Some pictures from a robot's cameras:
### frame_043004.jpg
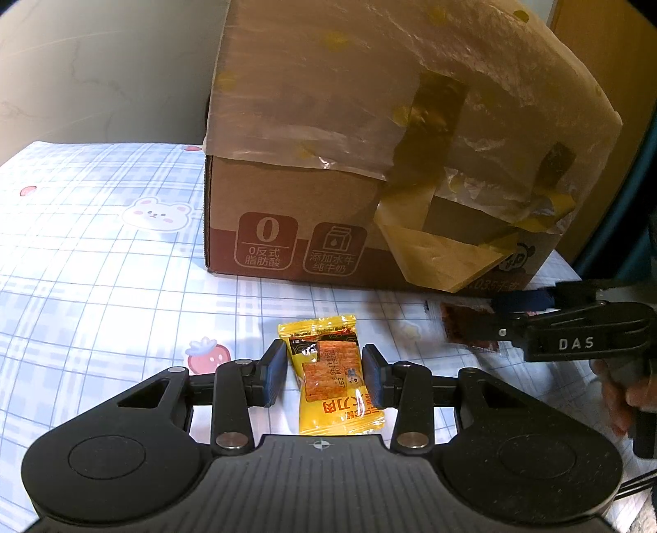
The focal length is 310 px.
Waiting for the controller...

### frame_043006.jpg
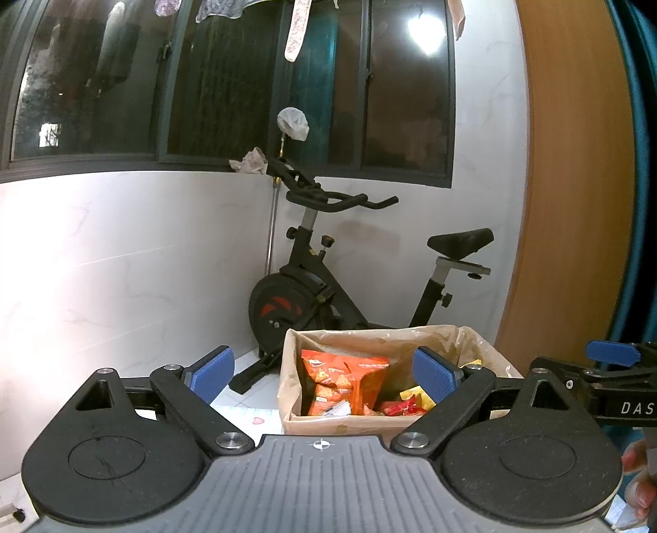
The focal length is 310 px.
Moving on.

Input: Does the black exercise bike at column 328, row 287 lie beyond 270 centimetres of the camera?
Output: No.
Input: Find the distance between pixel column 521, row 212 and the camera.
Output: 105.3 centimetres.
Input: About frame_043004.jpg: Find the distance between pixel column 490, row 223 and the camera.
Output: 17.9 centimetres.
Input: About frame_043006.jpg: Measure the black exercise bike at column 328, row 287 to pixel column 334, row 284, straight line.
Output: 2.6 centimetres.
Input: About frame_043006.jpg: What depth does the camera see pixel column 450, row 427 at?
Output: 6.4 centimetres.
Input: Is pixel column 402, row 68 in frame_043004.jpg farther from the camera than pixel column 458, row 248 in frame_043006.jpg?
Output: No.
